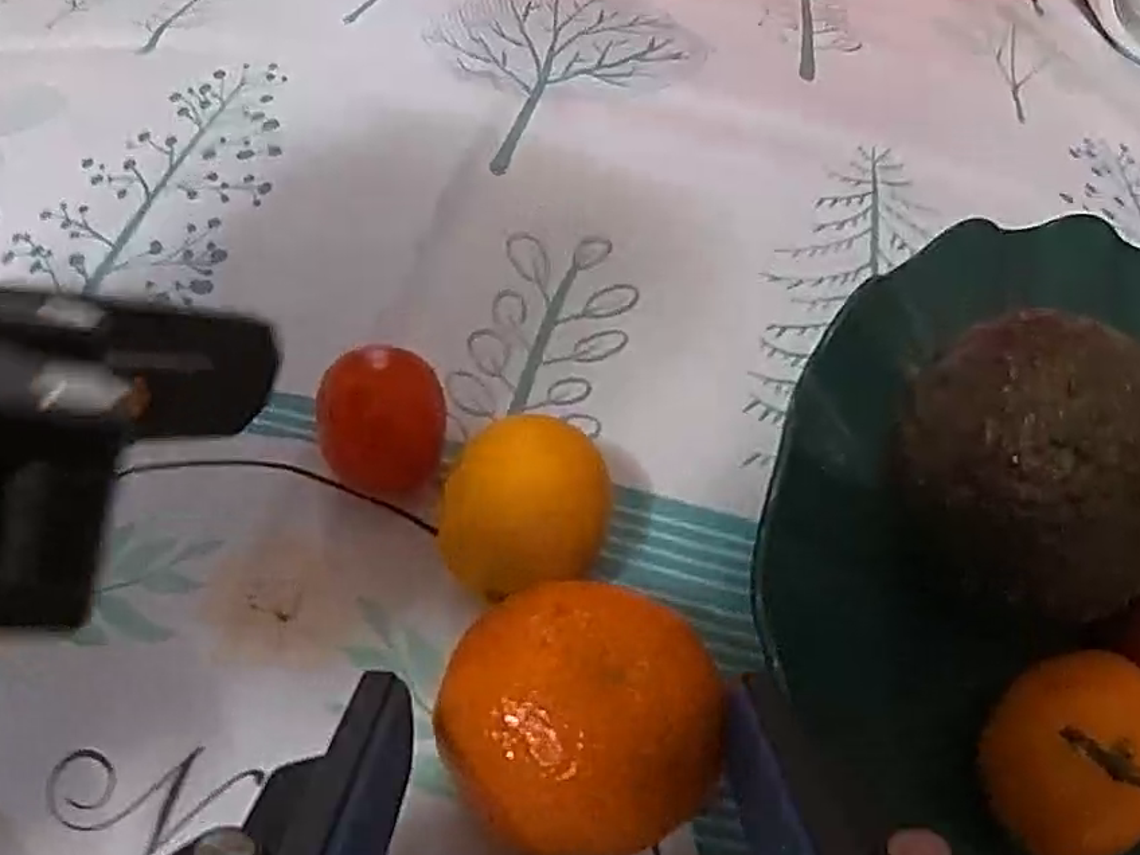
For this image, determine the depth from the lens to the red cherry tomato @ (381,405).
15.3 cm
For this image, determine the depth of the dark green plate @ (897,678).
14.0 cm
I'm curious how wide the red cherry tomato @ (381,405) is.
2.5 cm
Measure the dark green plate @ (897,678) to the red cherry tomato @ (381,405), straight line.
10.9 cm
